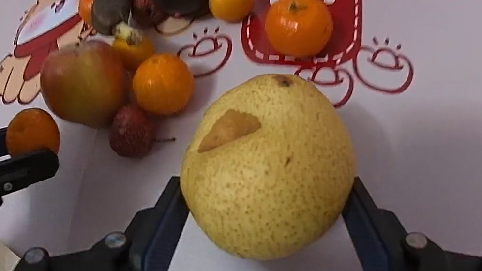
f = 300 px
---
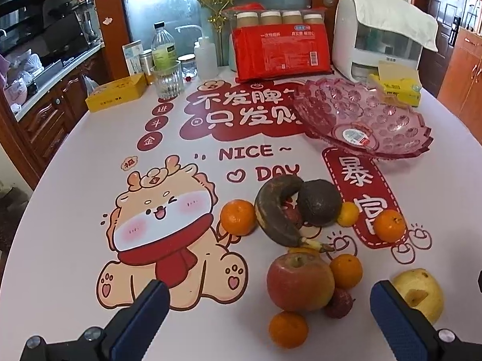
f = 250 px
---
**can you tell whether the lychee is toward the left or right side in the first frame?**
left

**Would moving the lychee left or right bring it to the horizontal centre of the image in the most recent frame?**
left

